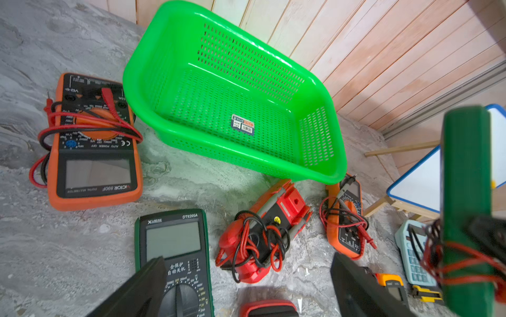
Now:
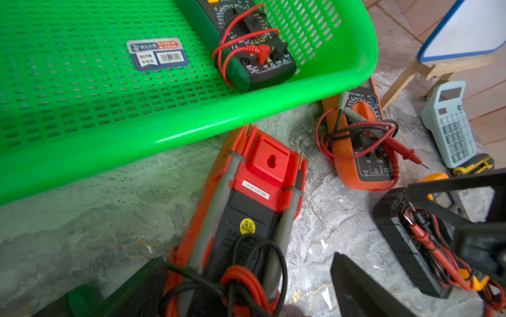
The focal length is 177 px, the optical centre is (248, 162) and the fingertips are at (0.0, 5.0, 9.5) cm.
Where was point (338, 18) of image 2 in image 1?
[333, 153]
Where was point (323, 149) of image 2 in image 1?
[322, 217]
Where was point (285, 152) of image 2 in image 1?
[303, 201]
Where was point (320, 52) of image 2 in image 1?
[320, 163]
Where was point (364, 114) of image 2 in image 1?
[350, 207]
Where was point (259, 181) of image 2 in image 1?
[287, 206]
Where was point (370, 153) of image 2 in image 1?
[348, 230]
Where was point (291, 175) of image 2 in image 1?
[302, 212]
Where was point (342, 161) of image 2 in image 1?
[331, 227]
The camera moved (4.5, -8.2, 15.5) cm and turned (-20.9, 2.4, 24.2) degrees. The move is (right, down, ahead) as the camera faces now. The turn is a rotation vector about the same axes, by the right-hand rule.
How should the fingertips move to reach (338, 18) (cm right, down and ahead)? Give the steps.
In image 1: (333, 153)
Lens distortion: small, but non-square pixels can throw off triangulation
Depth by eye ~ 16.6 cm
Right of the camera ~ 8.4 cm
Down from the camera ~ -12.6 cm
From the fingertips = (right, down, depth) - fingertips = (8.4, -12.6, 16.6) - (0.0, 5.0, 9.5) = (8.4, -17.6, 7.1) cm
Between the fingers? no
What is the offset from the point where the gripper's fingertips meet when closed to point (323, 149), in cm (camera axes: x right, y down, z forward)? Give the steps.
In image 1: (322, 217)
Lens distortion: small, but non-square pixels can throw off triangulation
Depth by eye ~ 21.9 cm
Right of the camera = (x - centre x) * depth / focal length = (323 - 248) * 21.9 / 177 = 9.3 cm
Down from the camera = (y - centre y) * depth / focal length = (149 - 162) * 21.9 / 177 = -1.6 cm
From the fingertips = (right, down, depth) - fingertips = (9.3, -1.6, 21.9) - (0.0, 5.0, 9.5) = (9.3, -6.6, 12.4) cm
Between the fingers? no
